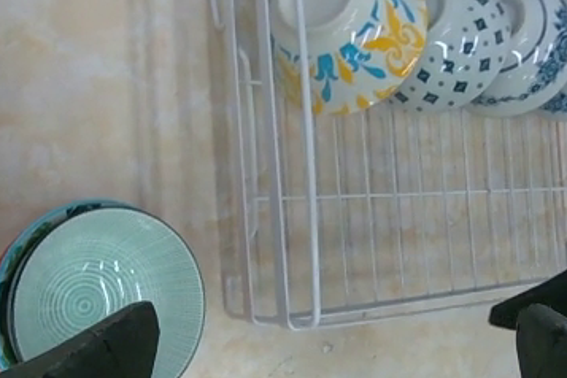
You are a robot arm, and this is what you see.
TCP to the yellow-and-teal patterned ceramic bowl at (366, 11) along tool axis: 27.7 cm
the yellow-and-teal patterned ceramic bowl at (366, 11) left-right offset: 1.6 cm right
